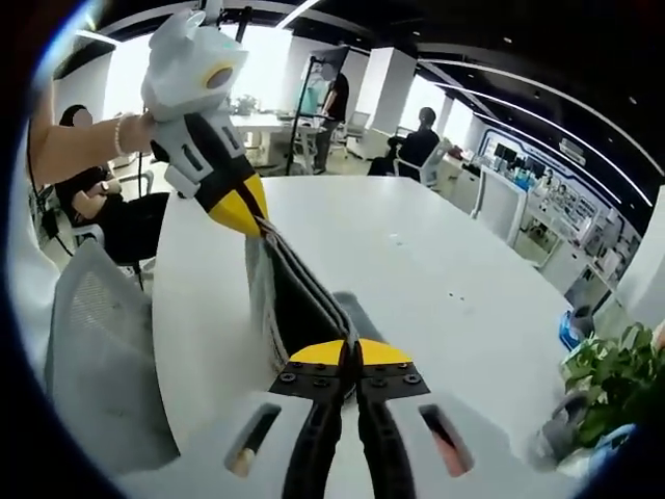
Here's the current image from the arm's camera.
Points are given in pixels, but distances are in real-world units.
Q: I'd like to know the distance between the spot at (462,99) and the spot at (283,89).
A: About 16.3 feet
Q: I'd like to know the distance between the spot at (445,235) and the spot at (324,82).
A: About 5.8 feet
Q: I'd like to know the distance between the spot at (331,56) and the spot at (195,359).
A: About 6.9 feet
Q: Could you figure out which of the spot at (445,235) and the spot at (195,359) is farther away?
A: The spot at (445,235)
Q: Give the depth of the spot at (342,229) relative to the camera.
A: About 1.9 feet
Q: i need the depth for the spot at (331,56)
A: About 4.5 feet
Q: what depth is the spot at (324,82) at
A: About 5.3 feet
